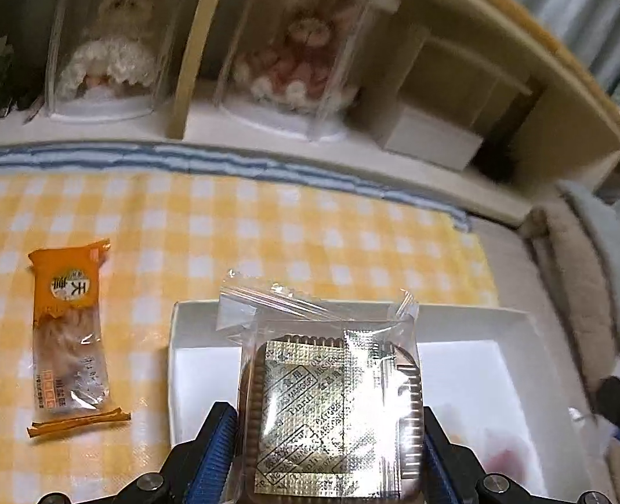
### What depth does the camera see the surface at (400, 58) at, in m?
From the lens, the surface at (400, 58) is about 0.445 m away.

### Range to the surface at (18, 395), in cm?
The distance between the lens and the surface at (18, 395) is 15.5 cm.

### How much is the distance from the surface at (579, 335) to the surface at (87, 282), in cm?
From the surface at (579, 335) to the surface at (87, 282) it is 57.4 cm.

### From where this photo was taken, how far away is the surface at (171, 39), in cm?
Measured from the camera, the surface at (171, 39) is 32.8 cm away.

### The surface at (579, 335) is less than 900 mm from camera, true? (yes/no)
Yes.

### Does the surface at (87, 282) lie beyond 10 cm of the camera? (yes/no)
Yes.

